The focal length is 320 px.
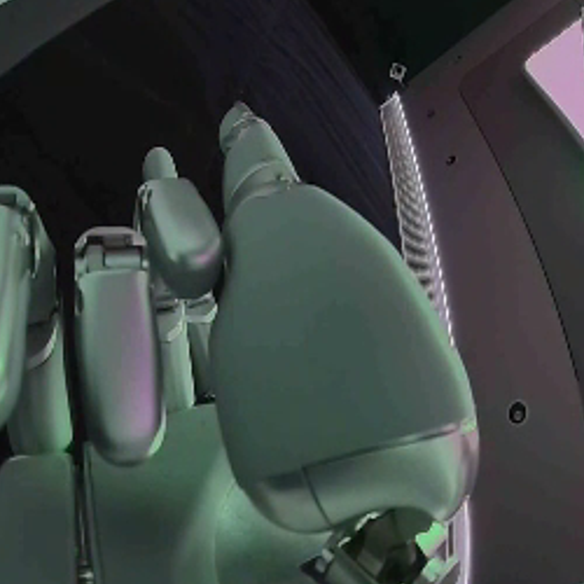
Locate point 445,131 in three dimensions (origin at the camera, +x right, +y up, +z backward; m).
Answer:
(1.365, 1.042, -2.414)

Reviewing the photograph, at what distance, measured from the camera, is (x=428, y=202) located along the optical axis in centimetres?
232.3

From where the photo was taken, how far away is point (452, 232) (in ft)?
6.838

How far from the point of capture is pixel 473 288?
1846 millimetres

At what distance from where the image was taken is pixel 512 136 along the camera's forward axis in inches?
75.79

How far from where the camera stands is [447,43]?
2.638 metres

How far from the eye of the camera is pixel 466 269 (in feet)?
6.319

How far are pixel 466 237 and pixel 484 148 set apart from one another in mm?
640

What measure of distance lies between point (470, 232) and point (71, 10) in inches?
90.24

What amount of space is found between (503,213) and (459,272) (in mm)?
440

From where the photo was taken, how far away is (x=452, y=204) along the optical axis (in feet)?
7.081

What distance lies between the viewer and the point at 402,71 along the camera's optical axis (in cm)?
289.1

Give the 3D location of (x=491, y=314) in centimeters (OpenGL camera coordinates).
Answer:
(119.7, -15.0, -171.2)

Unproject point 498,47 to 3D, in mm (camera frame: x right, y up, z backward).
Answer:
(2017, 1671, -2215)

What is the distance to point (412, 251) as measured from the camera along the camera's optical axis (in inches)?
89.95
